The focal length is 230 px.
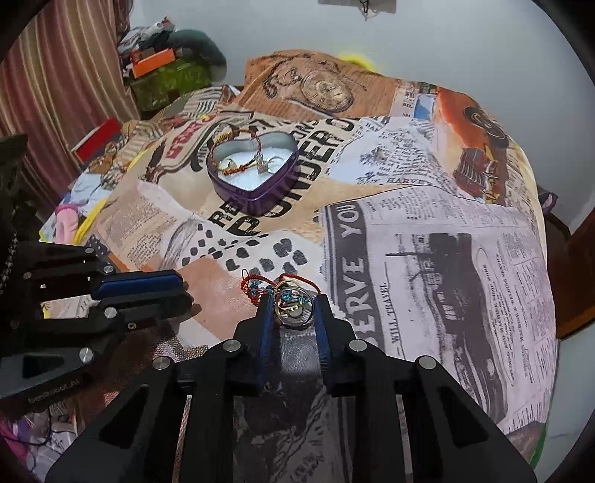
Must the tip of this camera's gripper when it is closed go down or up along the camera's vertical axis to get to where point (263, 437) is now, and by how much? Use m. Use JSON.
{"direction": "down", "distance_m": 0.055}

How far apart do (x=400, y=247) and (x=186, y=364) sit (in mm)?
154

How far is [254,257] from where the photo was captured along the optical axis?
5.92 inches

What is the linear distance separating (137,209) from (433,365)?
0.291 meters

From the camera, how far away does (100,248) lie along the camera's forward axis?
0.202 m

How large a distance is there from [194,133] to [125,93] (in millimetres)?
1599

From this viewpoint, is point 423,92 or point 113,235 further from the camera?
point 423,92

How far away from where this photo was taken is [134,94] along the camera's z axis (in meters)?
1.114

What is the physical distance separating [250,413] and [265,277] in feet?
0.271

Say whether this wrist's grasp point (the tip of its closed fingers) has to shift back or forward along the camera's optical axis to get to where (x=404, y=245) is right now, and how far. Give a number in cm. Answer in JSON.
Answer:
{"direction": "forward", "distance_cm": 2.8}

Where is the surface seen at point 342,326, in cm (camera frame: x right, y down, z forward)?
(2.2, 3.4, 9.2)

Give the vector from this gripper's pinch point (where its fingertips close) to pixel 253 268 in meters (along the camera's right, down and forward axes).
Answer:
(-0.024, -0.022, 0.017)

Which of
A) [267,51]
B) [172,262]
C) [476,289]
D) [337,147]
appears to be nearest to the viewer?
[476,289]

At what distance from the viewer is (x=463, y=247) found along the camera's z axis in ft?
0.525

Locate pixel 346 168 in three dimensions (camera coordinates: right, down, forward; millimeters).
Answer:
(64, -87, 243)

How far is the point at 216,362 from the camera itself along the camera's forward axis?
0.225ft

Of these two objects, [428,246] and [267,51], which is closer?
[428,246]

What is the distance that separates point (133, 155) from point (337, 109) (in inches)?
26.64

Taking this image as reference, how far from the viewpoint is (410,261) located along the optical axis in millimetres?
151

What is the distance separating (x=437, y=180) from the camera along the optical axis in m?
0.196

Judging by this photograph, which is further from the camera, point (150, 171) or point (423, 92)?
point (423, 92)

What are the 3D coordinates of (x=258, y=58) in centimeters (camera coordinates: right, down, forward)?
(-8.5, -49.9, 45.8)

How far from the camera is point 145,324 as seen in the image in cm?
9.9

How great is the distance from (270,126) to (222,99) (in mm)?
679

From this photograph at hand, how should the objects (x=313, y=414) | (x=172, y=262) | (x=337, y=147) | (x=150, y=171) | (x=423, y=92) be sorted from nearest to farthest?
(x=313, y=414) < (x=172, y=262) < (x=337, y=147) < (x=150, y=171) < (x=423, y=92)

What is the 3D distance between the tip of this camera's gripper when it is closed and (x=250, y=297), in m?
0.026

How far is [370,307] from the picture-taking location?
0.130 m
